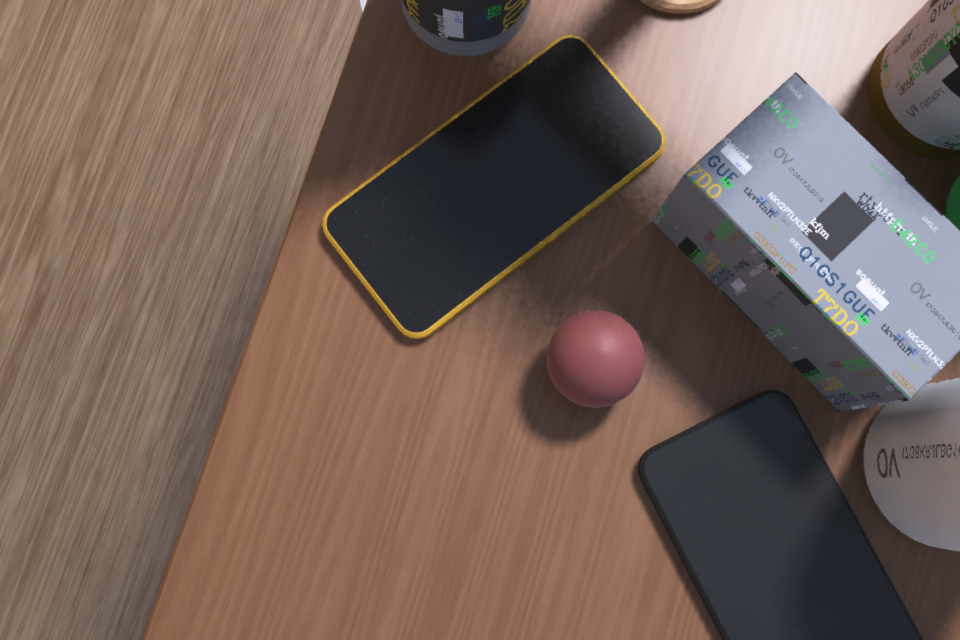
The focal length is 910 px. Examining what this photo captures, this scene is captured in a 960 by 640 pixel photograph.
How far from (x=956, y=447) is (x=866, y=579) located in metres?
0.10

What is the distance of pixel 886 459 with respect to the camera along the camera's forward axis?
39.0 cm

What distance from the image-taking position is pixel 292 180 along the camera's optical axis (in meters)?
1.27

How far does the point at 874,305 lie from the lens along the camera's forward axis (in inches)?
14.09

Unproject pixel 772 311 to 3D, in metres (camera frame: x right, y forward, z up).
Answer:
(0.127, 0.397, 0.004)

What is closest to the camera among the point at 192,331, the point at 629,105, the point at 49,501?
the point at 629,105

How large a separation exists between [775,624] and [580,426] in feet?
0.39

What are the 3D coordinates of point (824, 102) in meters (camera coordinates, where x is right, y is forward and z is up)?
(0.140, 0.371, 0.088)

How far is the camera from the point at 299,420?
41.9 centimetres

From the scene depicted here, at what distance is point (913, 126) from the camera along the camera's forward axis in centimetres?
42.2

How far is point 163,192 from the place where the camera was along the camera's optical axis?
866mm

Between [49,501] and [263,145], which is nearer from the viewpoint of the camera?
[49,501]

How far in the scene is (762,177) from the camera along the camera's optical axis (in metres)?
0.37

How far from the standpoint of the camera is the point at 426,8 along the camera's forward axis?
0.41 m

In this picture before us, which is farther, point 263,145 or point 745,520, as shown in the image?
point 263,145

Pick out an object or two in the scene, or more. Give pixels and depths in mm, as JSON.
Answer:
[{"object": "ball", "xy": [595, 358], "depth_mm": 382}]

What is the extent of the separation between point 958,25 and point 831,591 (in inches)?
9.51

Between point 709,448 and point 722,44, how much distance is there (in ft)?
0.65
